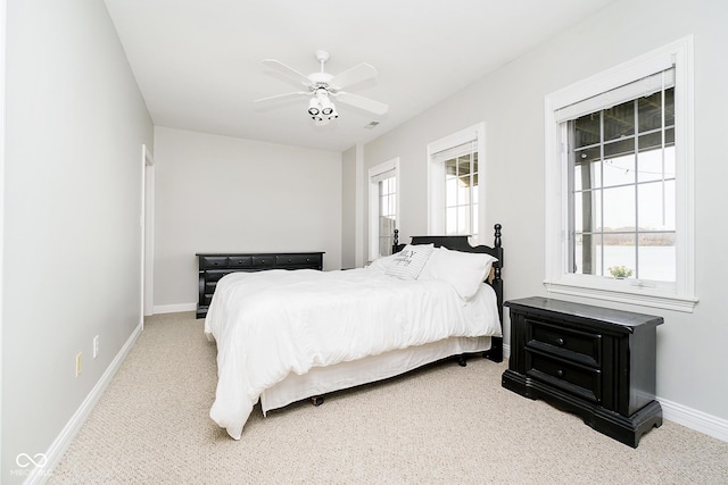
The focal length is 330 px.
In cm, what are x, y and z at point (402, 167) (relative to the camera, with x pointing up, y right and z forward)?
(101, 51, 449)

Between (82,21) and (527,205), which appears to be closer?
(82,21)

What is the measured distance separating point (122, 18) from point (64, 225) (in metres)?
1.74

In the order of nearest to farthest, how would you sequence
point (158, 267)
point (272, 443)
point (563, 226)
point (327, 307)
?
point (272, 443) → point (327, 307) → point (563, 226) → point (158, 267)

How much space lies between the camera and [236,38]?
264 centimetres

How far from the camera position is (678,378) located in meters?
1.96

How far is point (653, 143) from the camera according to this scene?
7.05ft

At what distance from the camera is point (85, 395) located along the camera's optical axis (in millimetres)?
1970

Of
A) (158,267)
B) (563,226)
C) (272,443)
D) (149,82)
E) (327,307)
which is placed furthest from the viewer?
(158,267)

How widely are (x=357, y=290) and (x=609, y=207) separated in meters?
1.90

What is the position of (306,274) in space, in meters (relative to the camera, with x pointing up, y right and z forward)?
(-0.31, -0.56, 3.25)

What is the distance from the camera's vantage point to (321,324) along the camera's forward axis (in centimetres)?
207

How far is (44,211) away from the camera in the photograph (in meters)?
1.47

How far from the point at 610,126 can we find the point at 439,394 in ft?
7.42

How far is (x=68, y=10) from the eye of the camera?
5.67ft

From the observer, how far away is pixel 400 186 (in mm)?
4500

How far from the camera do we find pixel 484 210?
325 centimetres

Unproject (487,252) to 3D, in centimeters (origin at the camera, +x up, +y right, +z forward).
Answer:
(-10, 116, 314)

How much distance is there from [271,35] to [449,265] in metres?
2.36

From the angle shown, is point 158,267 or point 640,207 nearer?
point 640,207

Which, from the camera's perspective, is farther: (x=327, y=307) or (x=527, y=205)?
(x=527, y=205)

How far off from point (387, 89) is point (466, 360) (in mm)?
2792

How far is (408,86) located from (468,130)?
2.50 ft
